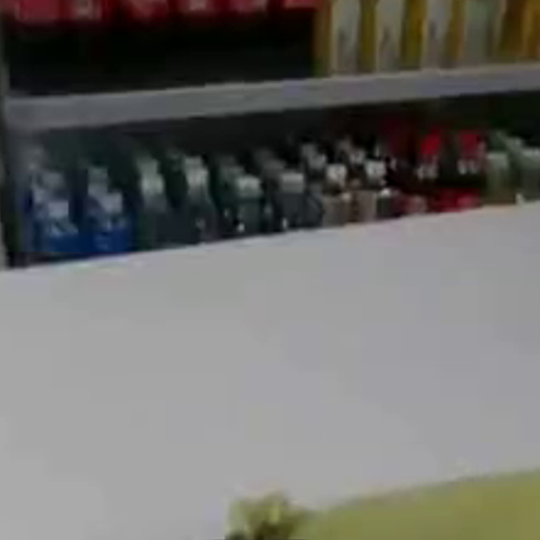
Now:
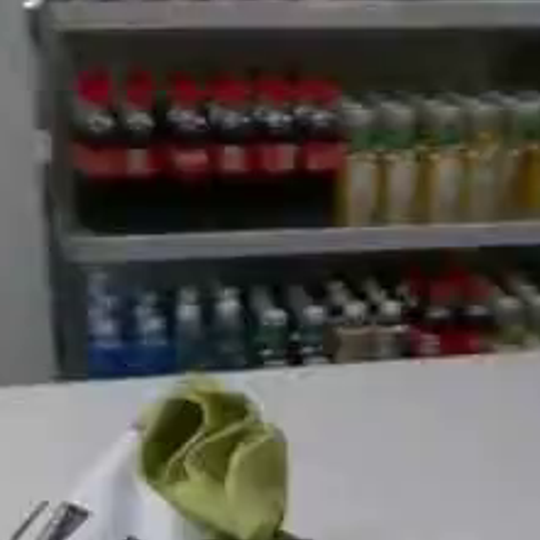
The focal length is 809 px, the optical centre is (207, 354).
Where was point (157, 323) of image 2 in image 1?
[115, 200]
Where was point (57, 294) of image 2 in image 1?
[2, 168]
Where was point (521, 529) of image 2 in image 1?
out of view
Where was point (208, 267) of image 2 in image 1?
[163, 135]
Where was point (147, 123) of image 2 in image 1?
out of view
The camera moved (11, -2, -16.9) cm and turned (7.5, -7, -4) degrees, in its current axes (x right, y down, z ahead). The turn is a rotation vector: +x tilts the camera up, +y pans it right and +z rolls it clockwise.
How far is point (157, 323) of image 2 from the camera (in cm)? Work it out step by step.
In image 1: (115, 200)
Lens distortion: small
Corrected for the turn = (115, 200) rotated by (-7.5, 7, 4) degrees = (222, 306)
Parallax in x = 222 - 157 = 65 px
Pixels from centre = 222 - 207 = 15 px
Depth = (focal length * move right - pixels from centre * move ahead) / parallax = (809 * 11 - 15 * (-16.9)) / 65 = (8899 - (-253.5)) / 65 = 9152.5 / 65 = 140.8 cm
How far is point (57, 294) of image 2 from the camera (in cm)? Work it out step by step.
In image 1: (2, 168)
Lens distortion: small
Corrected for the turn = (2, 168) rotated by (-7.5, 7, 4) degrees = (117, 270)
Parallax in x = 117 - 57 = 60 px
Pixels from centre = 117 - 207 = -90 px
Depth = (focal length * move right - pixels from centre * move ahead) / parallax = (809 * 11 - (-90) * (-16.9)) / 60 = (8899 - 1521) / 60 = 7378 / 60 = 123.0 cm
